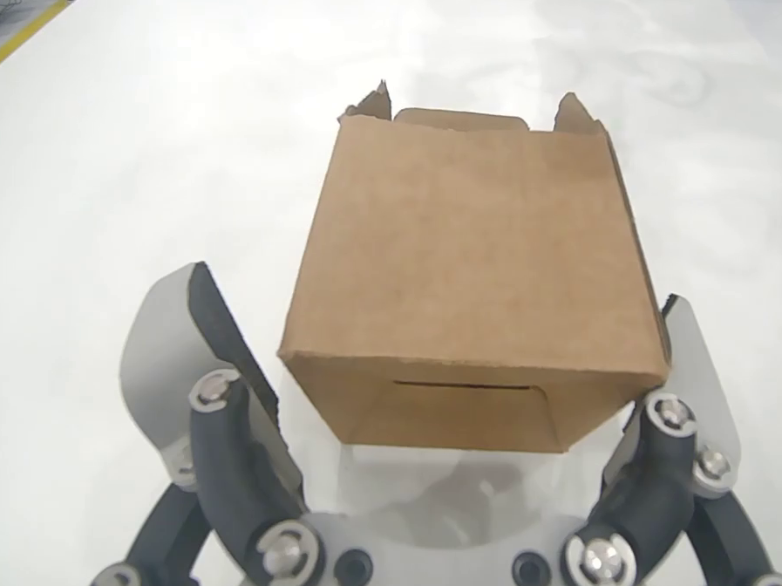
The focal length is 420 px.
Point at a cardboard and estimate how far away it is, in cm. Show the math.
Position in the image: (475, 300)
Edge pixels: (302, 259), (648, 278)
Span in pixels = sqrt((648 - 302)^2 + (278 - 259)^2) = 347 px
Real span ≈ 7.7 cm
Distance from the camera = focal length * real span / span in pixels = 420 * 7.7 / 347 = 9.3 cm
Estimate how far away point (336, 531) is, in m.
0.061
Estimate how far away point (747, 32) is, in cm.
34.9
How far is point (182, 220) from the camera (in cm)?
20.6
